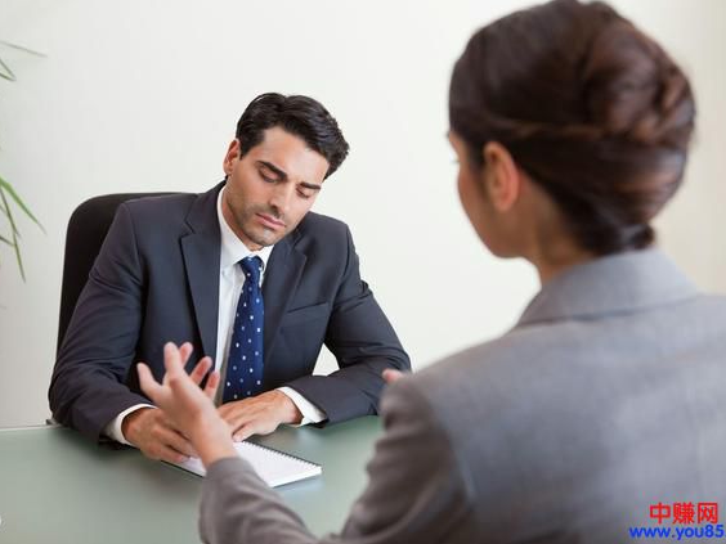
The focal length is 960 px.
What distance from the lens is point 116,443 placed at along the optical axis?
5.81 ft

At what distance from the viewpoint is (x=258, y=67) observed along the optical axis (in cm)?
336

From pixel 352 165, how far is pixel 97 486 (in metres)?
2.12

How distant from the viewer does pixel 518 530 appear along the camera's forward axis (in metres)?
0.87

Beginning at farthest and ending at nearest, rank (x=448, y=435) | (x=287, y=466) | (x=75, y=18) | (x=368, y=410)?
(x=75, y=18)
(x=368, y=410)
(x=287, y=466)
(x=448, y=435)

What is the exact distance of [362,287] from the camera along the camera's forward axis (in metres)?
2.43

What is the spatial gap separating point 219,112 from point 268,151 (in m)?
1.19

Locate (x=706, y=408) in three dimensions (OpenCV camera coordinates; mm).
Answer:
(328, 130, 919)

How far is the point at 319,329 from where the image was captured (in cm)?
232

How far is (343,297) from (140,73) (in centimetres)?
138

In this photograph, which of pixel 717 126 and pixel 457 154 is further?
pixel 717 126

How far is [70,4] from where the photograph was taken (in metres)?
3.17

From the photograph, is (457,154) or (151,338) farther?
(151,338)

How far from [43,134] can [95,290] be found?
131 centimetres

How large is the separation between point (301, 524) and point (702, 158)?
292cm

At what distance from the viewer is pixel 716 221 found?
3.66 meters

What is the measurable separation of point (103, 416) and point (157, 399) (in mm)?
624

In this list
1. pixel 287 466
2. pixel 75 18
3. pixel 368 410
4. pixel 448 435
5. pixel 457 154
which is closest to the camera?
pixel 448 435

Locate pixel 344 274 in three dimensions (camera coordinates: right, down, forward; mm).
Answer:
(-46, 6, 2367)

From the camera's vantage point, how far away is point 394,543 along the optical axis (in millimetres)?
905

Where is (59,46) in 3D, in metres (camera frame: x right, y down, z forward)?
(-1.02, -0.76, 3.19)

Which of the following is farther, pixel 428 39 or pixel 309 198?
pixel 428 39

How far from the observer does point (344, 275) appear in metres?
2.37
